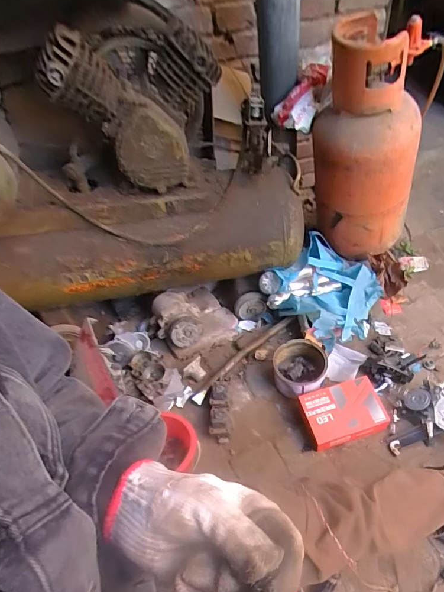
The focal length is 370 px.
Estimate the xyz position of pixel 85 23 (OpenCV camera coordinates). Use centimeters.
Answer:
(-22.5, -46.8, 90.7)

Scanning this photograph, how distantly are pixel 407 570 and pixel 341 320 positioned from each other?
0.699m

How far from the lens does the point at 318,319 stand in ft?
3.585

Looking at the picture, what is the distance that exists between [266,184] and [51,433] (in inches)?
34.99

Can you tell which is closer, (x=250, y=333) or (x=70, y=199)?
(x=70, y=199)

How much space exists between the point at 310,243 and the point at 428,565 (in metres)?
1.011

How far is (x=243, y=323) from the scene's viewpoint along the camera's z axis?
123.9cm

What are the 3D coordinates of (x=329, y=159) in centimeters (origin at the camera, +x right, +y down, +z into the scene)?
(31.3, -34.0, 109.3)

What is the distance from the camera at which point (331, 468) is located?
2.748ft

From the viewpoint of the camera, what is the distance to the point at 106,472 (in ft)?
0.896

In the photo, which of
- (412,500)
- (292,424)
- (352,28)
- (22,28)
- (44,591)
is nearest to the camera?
(44,591)

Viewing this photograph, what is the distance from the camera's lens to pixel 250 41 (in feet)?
3.847

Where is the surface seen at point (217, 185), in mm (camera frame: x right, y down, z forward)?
(11, -250, 1068)

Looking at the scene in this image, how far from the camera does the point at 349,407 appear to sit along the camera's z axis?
35.08 inches

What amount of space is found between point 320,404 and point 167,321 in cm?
50.6

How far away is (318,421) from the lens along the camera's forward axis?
0.889m

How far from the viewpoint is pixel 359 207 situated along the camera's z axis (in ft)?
3.748

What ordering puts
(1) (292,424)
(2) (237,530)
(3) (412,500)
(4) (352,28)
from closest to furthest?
(2) (237,530) < (3) (412,500) < (1) (292,424) < (4) (352,28)

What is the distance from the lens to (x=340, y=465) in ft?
2.757

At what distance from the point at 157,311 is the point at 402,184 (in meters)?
0.803

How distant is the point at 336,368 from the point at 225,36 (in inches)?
35.48

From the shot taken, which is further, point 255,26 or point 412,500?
point 255,26

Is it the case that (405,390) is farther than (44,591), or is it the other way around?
(405,390)
